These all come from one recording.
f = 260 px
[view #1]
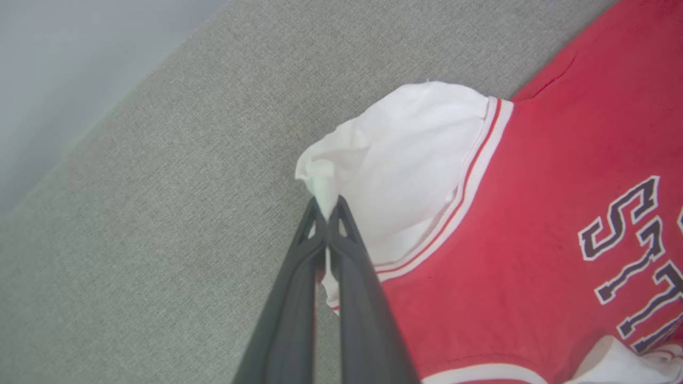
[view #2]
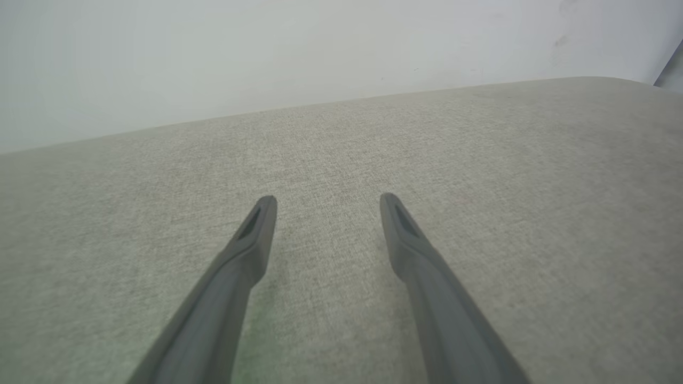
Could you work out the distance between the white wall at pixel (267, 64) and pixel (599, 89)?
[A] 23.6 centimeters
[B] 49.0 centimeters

B

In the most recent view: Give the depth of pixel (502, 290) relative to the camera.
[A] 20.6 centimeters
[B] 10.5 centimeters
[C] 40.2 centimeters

B

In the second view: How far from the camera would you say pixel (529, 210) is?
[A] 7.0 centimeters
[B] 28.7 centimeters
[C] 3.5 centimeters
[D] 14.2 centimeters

D

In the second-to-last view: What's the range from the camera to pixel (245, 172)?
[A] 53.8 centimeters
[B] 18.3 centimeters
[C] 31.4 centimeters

B

